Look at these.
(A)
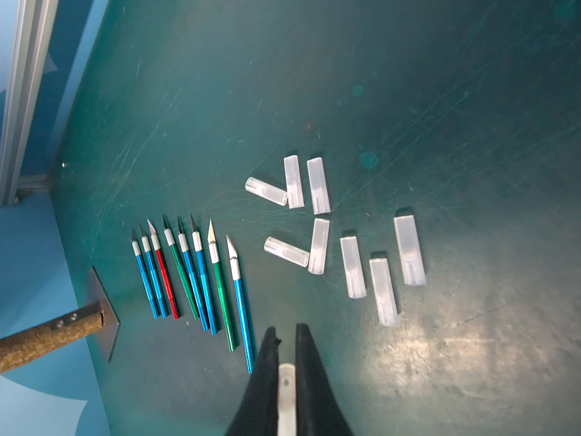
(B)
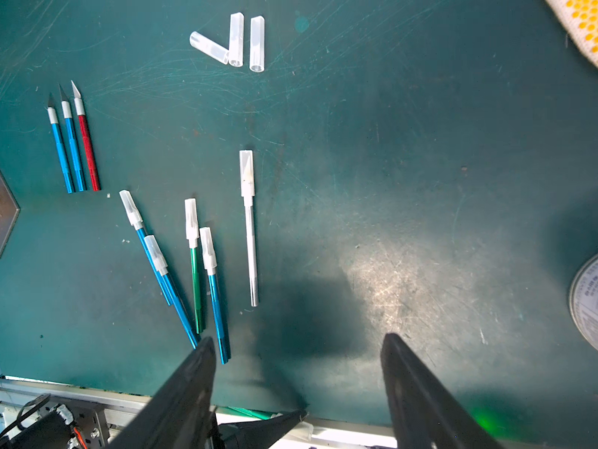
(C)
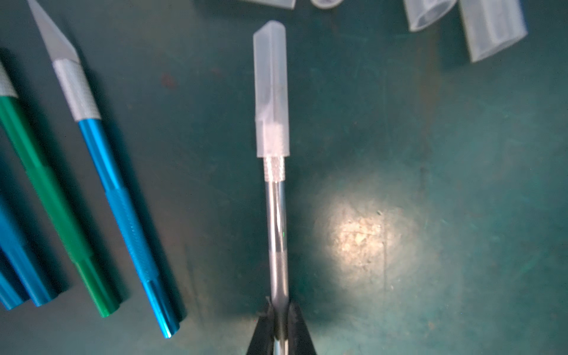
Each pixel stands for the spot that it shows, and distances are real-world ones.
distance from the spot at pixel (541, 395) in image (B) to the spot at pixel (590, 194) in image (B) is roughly 0.130 m
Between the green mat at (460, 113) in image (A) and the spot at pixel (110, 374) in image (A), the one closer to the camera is the green mat at (460, 113) in image (A).
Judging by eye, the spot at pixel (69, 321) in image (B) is 0.402 m from the camera.
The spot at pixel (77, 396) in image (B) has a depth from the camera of 0.417 m.
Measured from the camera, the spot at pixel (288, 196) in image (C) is 0.085 m away.
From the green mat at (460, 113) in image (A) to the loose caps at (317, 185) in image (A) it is 0.096 m.
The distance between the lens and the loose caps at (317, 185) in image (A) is 0.189 m.
